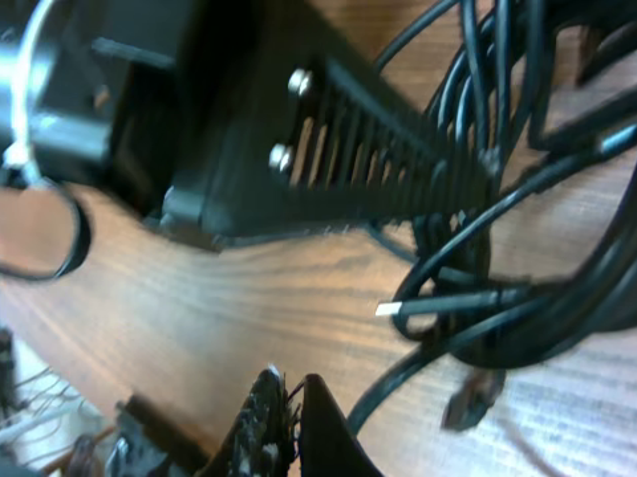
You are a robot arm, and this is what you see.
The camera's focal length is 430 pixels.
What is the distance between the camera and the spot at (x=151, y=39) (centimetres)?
That's 7.2 cm.
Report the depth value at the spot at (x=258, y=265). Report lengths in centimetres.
29.5 cm or so.
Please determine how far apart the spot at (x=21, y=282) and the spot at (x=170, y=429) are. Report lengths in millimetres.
~364 mm
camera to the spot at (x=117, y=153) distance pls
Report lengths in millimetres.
71 mm from the camera.
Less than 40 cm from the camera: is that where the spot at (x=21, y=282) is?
Nope
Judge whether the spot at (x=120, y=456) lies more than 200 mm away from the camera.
Yep
